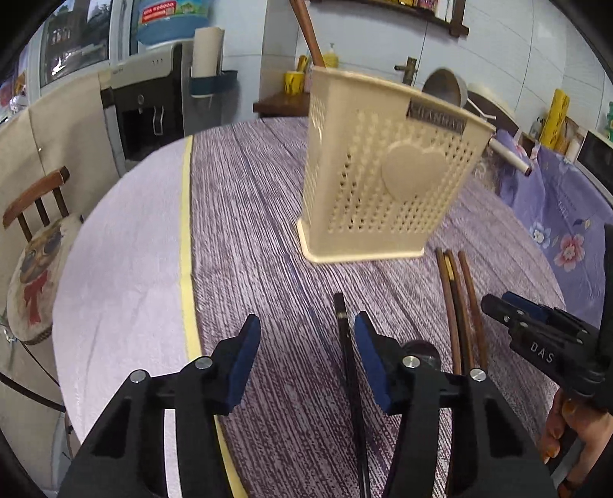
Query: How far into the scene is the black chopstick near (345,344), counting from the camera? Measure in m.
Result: ~0.157 meters
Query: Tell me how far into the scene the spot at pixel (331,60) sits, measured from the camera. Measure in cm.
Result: ~78.2 centimeters
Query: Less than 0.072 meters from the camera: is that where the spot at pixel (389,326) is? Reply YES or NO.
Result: NO
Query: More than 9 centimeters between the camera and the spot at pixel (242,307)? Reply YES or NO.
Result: YES
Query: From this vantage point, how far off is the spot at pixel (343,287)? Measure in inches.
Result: ~7.6 inches
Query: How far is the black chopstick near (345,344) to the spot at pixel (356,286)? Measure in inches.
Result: ~2.2 inches
